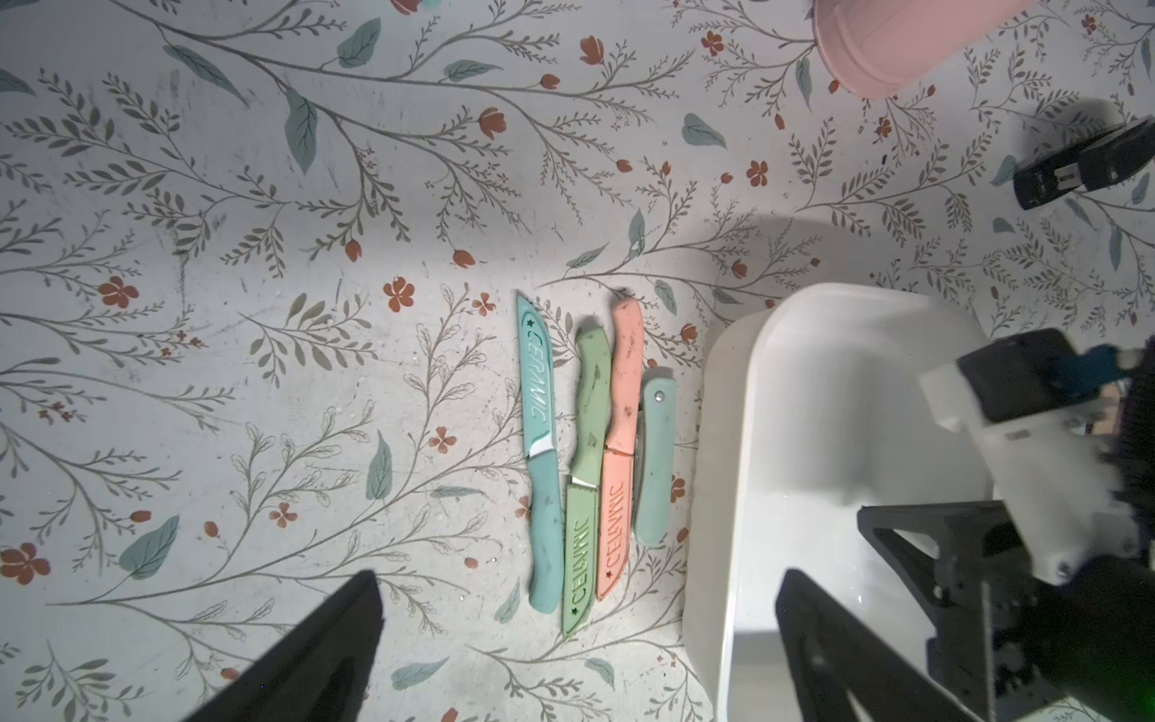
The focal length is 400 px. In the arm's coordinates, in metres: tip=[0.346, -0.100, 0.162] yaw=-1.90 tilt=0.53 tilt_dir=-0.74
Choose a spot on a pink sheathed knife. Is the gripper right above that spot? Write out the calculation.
Pink sheathed knife: at (627, 311)
Where the gripper would land: (521, 456)
Gap right in the picture: about 0.061 m
Gap up in the picture: about 0.079 m
Picture right, in the arm's axes = (cos(yaw), sin(yaw)) = (cos(-1.90), sin(-1.90)) = (-0.323, -0.946)
Picture up, in the arm's axes = (-sin(yaw), cos(yaw)) = (0.946, -0.323)
Move = gap right * picture right + gap up * picture up = 0.061 * (-0.323, -0.946) + 0.079 * (0.946, -0.323) = (0.055, -0.083) m
Goal = tip + move = (0.346, -0.100) + (0.055, -0.083) = (0.401, -0.183) m
Length of the move = sqrt(0.055^2 + (-0.083)^2) = 0.100 m
Lined up (within 0.02 m)? 0.100 >= 0.02, so no
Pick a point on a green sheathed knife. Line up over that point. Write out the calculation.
Green sheathed knife: at (579, 585)
Where the gripper would land: (521, 456)
Gap right in the picture: about 0.034 m
Gap up in the picture: about -0.075 m
Picture right, in the arm's axes = (cos(yaw), sin(yaw)) = (cos(-1.90), sin(-1.90)) = (-0.323, -0.946)
Picture up, in the arm's axes = (-sin(yaw), cos(yaw)) = (0.946, -0.323)
Move = gap right * picture right + gap up * picture up = 0.034 * (-0.323, -0.946) + (-0.075) * (0.946, -0.323) = (-0.082, -0.008) m
Goal = tip + move = (0.346, -0.100) + (-0.082, -0.008) = (0.264, -0.108) m
Length of the move = sqrt((-0.082)^2 + (-0.008)^2) = 0.082 m
Lined up before moving (within 0.02 m)? 0.082 >= 0.02, so no
